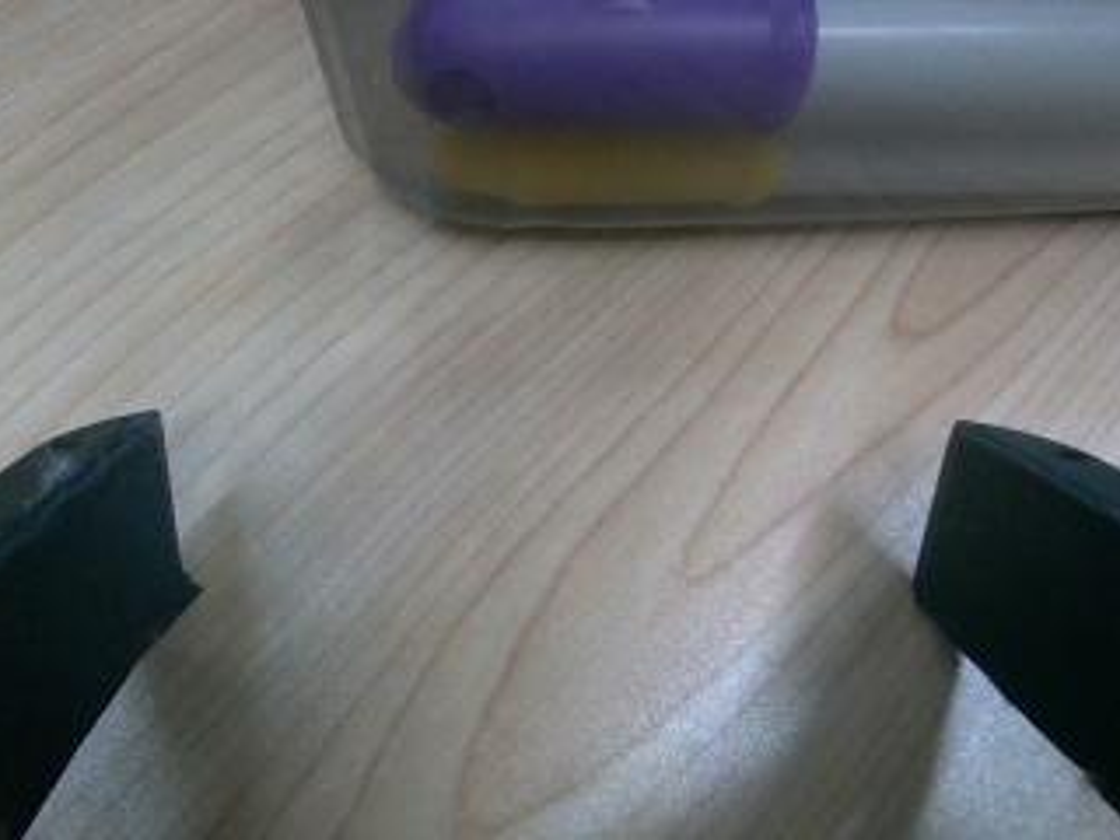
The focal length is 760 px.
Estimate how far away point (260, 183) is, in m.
0.124
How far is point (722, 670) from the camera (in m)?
0.093
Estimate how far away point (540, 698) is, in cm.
9.2
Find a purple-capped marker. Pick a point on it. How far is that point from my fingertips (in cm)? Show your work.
Where the fingertips would meet: pixel (541, 470), depth: about 11.4 cm
Purple-capped marker: pixel (621, 64), depth: about 8.7 cm
Ahead = object depth - fingertip depth = 8.7 - 11.4 = -2.7 cm
Right of the fingertips: about 0.7 cm
Down from the fingertips: about -4.8 cm
Straight-line distance = sqrt(ahead^2 + right^2 + down^2) = sqrt((-2.7)^2 + 0.7^2 + (-4.8)^2) = 5.6 cm
